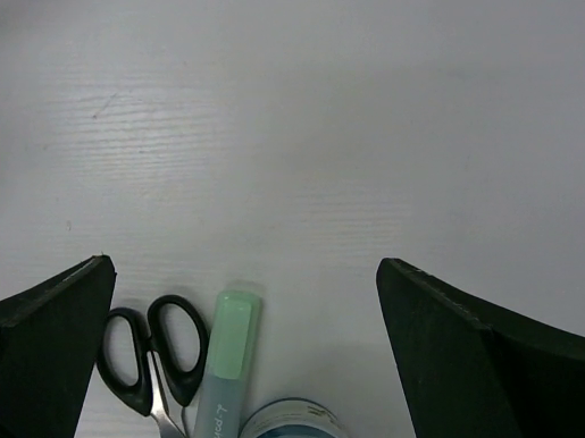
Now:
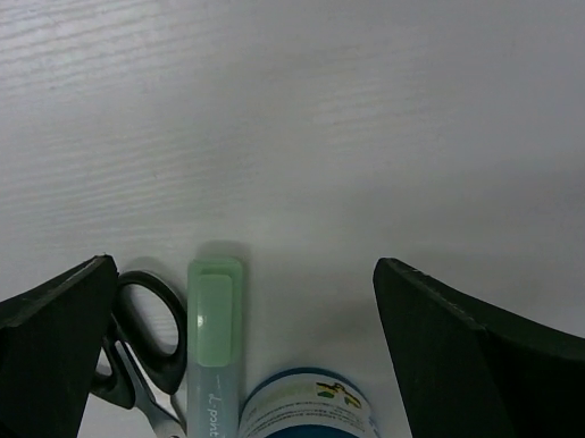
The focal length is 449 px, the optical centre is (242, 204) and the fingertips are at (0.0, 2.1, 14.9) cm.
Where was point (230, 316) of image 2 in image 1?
[245, 336]
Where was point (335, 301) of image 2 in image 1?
[331, 341]
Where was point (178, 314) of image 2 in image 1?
[203, 334]
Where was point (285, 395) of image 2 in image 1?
[281, 411]
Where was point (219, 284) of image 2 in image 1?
[241, 308]
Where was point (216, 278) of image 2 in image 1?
[238, 303]
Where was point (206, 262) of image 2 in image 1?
[231, 293]
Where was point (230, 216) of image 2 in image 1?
[255, 261]
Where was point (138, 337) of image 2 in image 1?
[165, 351]
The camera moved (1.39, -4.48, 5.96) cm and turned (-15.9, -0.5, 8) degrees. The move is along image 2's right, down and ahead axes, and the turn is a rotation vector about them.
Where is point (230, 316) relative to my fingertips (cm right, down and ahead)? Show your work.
In image 1: (245, 336)
Lens distortion: small
Corrected for the turn = (245, 336) rotated by (15.9, 0.5, -8) degrees = (258, 206)
Shift in y = 206 - 316 = -110 px
Pixels from centre = 206 - 204 = 2 px
Depth = (focal length * move down - pixels from centre * move ahead) / shift = (449 * (-4.48) - 2 * 5.96) / (-110) = (-2011.52 - 11.92) / (-110) = -2023.44 / (-110) = 18.4 cm
Right of the camera = (x - centre x) * depth / focal length = (230 - 242) * 18.4 / 449 = -0.5 cm
Down from the camera = (y - centre y) * depth / focal length = (316 - 204) * 18.4 / 449 = 4.6 cm
From the fingertips = (right, down, depth) - fingertips = (-0.5, 4.6, 18.4) - (0.0, 2.1, 14.9) = (-0.5, 2.5, 3.5) cm
Would the fingertips close on that exact spot? no
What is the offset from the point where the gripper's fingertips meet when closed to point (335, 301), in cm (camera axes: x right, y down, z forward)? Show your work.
In image 1: (331, 341)
Lens distortion: small
Corrected for the turn = (331, 341) rotated by (15.9, 0.5, -8) degrees = (340, 200)
Shift in y = 200 - 301 = -101 px
Pixels from centre = 200 - 204 = -4 px
Depth = (focal length * move down - pixels from centre * move ahead) / shift = (449 * (-4.48) - (-4) * 5.96) / (-101) = (-2011.52 - (-23.84)) / (-101) = -1987.68 / (-101) = 19.7 cm
Right of the camera = (x - centre x) * depth / focal length = (335 - 242) * 19.7 / 449 = 4.1 cm
Down from the camera = (y - centre y) * depth / focal length = (301 - 204) * 19.7 / 449 = 4.3 cm
From the fingertips = (right, down, depth) - fingertips = (4.1, 4.3, 19.7) - (0.0, 2.1, 14.9) = (4.1, 2.2, 4.8) cm
Would the fingertips close on that exact spot? no
